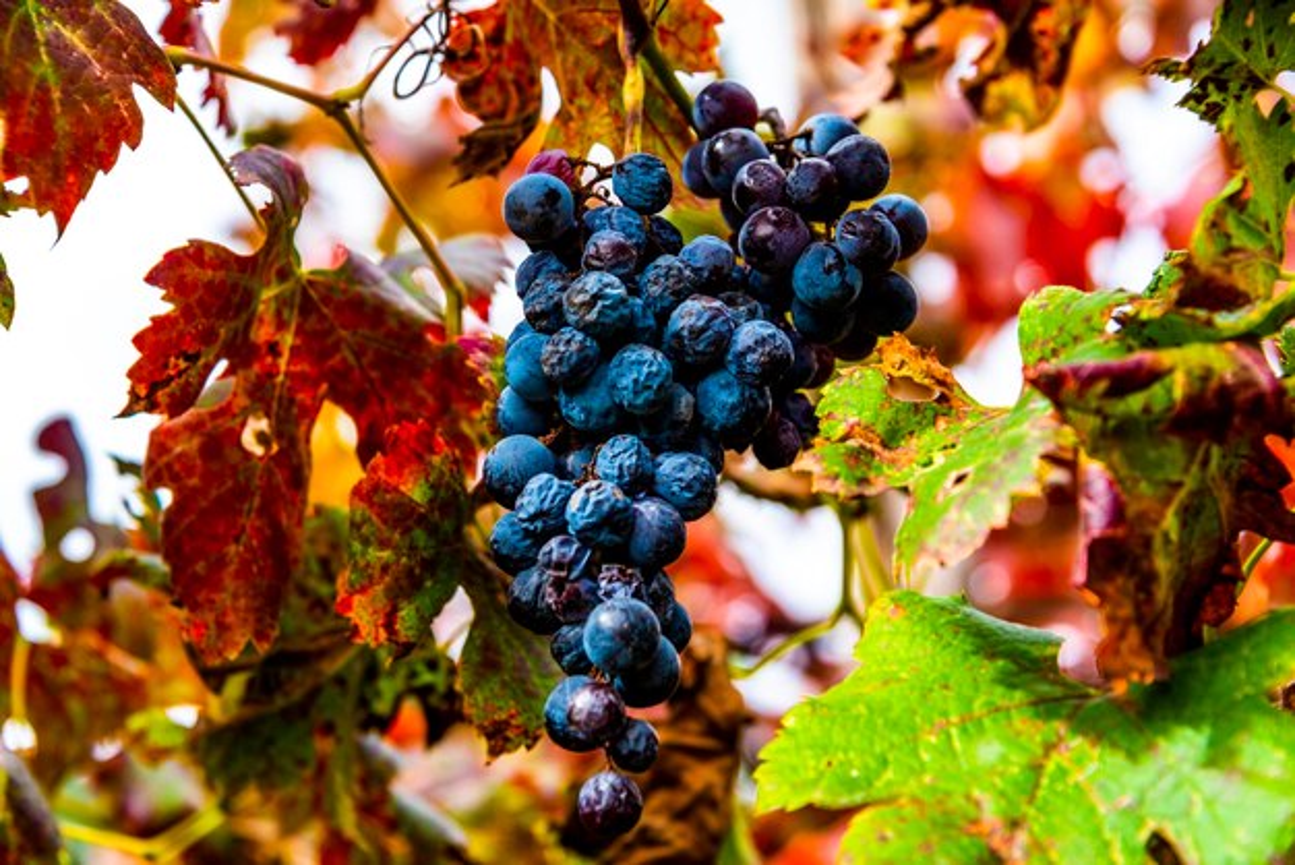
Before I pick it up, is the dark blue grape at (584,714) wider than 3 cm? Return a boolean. false
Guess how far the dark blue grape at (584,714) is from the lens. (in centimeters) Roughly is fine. Around 37 cm.
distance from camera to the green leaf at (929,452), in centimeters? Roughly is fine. I'd say 39 cm.
